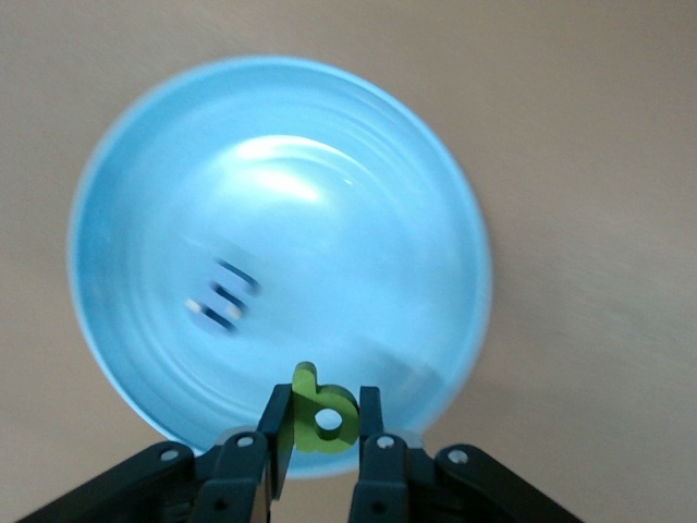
In the comparison between the surface at [677, 166] and the surface at [2, 312], the closer to the camera is the surface at [677, 166].
Seen from the camera, the surface at [310, 469] lies at a depth of 212 millimetres.
The distance between the lens and the surface at [180, 43] is 208 millimetres.
The camera's distance to the surface at [232, 404] is greater than its distance to the surface at [323, 112] by 33 millimetres.
Looking through the camera, the surface at [223, 230] is about 216 millimetres away.
From the surface at [677, 166] to the surface at [323, 112] it is 168 millimetres.
